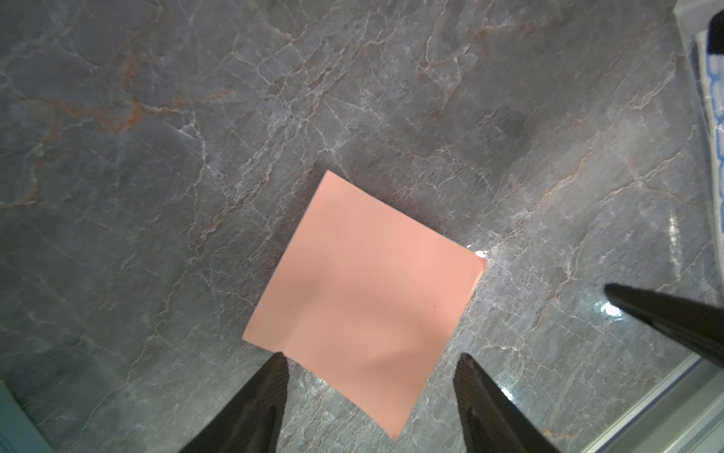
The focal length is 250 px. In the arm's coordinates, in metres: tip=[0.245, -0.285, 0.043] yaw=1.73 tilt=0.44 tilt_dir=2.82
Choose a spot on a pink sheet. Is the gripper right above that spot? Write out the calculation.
Pink sheet: pixel (370, 287)
Going straight down, the gripper lands at: (360, 345)
Error right in the picture ≈ 0.006 m
Error up in the picture ≈ 0.022 m
Picture right, in the arm's axes = (cos(yaw), sin(yaw)) = (cos(1.73), sin(1.73)) = (-0.159, 0.987)
Picture up, in the arm's axes = (-sin(yaw), cos(yaw)) = (-0.987, -0.159)
Move = error right · picture right + error up · picture up = 0.006 · (-0.159, 0.987) + 0.022 · (-0.987, -0.159) = (-0.023, 0.002) m
Goal = tip + move = (0.245, -0.285) + (-0.023, 0.002) = (0.222, -0.283) m
Length of the move = √((-0.023)² + 0.002²) = 0.023 m
Lined up (within 0.02 m)? 0.023 ≥ 0.02, so no
